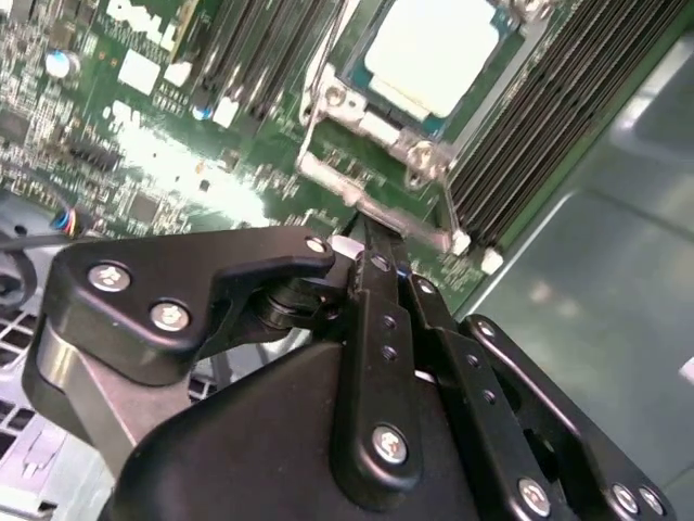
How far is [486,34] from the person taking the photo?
0.561 ft

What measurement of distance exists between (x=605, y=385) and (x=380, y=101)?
137mm

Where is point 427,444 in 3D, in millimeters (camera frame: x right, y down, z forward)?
(15, 34, 78)

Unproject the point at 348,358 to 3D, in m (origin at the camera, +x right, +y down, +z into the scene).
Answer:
(0.001, 0.020, 0.084)

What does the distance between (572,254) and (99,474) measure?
206 millimetres

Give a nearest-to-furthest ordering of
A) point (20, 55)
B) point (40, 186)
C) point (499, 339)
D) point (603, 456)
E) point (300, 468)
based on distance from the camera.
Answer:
point (300, 468) < point (603, 456) < point (499, 339) < point (20, 55) < point (40, 186)

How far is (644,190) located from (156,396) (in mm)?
185

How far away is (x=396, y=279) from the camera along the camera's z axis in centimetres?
12.6

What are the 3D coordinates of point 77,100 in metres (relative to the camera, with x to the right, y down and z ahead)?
(-0.110, -0.065, 0.175)

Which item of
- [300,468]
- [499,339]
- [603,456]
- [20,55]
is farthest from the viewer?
[20,55]

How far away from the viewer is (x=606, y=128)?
0.200 metres

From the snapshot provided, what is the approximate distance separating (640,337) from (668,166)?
0.230ft

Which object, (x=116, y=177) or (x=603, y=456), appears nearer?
(x=603, y=456)

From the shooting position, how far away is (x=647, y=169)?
0.171 meters

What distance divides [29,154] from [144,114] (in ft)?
0.176

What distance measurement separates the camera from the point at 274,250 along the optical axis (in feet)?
0.343

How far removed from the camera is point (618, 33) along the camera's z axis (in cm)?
18.0

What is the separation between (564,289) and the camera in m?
0.181

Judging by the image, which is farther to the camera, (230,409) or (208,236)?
(208,236)

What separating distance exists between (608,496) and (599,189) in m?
0.146

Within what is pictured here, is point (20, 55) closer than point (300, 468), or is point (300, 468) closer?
point (300, 468)

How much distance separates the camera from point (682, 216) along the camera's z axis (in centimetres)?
14.9

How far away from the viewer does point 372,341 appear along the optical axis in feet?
0.283
